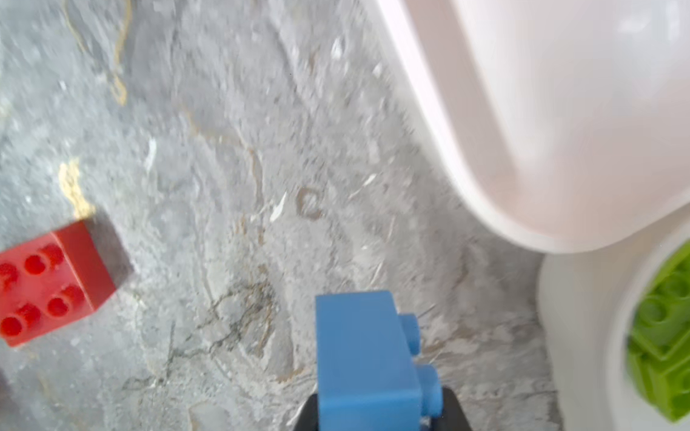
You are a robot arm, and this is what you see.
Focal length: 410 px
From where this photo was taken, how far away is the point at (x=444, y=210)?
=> 0.19 m
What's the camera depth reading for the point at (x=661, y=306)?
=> 0.19 m
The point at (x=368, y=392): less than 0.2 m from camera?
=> yes
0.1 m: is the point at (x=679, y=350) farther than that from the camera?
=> yes
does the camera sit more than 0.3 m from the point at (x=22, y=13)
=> no
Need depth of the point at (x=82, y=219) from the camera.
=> 0.17 m
